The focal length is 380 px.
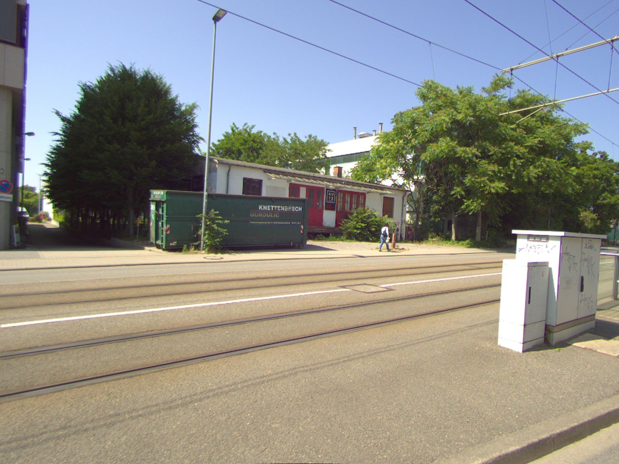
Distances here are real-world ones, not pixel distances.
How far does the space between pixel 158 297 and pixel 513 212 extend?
1348 inches

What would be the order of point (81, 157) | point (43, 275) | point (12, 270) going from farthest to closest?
point (81, 157) > point (12, 270) > point (43, 275)

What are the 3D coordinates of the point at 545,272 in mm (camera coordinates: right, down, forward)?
(2899, 472, 4734)

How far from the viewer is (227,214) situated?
16760mm

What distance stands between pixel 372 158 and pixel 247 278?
89.0 feet

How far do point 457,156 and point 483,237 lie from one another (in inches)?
265

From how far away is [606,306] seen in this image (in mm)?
7283

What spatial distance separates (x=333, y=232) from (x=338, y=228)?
0.49 metres

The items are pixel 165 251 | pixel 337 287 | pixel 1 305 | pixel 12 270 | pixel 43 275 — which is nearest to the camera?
pixel 1 305

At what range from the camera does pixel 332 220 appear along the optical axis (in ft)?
90.7

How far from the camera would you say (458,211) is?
104 feet

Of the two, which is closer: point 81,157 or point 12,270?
point 12,270

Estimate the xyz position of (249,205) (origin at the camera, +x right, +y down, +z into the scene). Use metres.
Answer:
(-2.75, -1.14, 17.41)

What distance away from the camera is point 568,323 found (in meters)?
5.13

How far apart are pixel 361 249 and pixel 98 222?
2563 cm

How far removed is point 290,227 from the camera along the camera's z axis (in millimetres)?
18959

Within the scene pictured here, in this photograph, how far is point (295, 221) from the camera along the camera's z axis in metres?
19.2

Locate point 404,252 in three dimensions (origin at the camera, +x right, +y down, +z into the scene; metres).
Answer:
(4.99, 1.02, 20.13)

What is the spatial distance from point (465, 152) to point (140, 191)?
65.9 ft

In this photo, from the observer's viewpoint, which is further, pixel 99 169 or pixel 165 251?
pixel 99 169

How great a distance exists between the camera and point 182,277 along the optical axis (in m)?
8.24

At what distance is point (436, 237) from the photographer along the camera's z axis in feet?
107

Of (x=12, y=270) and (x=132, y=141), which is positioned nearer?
(x=12, y=270)
